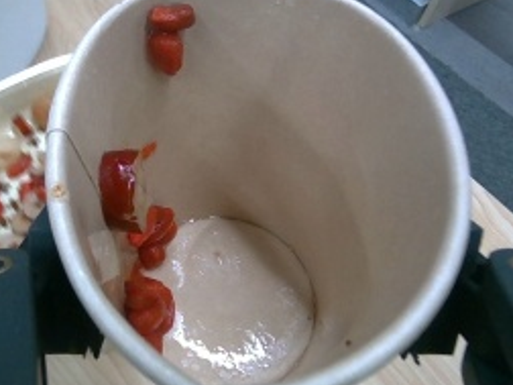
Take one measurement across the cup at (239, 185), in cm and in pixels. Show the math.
Real span ≈ 6.9 cm
Edge pixels: (49, 185), (469, 185)
Span in pixels = 469 - 49 = 420 px
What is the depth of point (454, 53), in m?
1.429
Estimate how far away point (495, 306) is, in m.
0.062
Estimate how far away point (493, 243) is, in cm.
36.6
